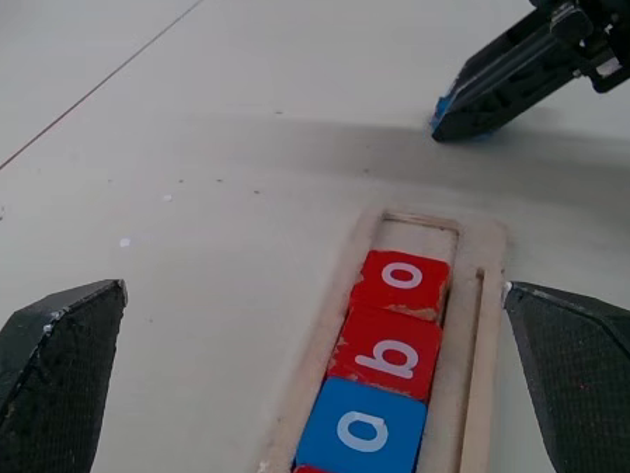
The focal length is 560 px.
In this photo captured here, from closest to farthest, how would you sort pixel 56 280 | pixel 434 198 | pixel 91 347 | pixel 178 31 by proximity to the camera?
pixel 91 347 → pixel 56 280 → pixel 434 198 → pixel 178 31

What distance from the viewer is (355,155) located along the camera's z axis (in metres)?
0.274

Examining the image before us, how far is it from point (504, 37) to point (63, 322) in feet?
0.845

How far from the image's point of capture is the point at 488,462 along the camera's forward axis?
5.86 inches

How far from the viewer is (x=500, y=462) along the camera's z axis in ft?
0.493

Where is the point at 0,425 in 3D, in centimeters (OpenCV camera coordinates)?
(-3.4, 2.1, 5.5)

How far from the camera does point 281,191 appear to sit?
24.9 cm

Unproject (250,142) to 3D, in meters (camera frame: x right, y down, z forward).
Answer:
(-0.034, -0.049, 0.284)

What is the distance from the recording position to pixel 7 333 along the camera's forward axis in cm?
6.6

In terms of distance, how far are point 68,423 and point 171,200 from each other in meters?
0.181

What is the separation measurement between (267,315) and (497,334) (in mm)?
77

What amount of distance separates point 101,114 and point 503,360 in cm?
25.0

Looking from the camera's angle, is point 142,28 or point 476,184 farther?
point 142,28

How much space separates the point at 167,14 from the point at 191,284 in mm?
322

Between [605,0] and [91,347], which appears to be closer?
[91,347]

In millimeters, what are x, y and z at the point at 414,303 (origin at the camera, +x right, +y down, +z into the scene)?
(33, 23, 191)

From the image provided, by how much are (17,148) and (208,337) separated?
17.7cm

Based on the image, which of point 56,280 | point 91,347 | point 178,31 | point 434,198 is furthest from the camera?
point 178,31

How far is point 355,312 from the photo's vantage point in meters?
0.188

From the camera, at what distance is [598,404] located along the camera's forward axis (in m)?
0.076

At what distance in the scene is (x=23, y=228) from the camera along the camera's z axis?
22.9cm

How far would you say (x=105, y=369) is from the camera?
87 mm

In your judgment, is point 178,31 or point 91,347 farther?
point 178,31
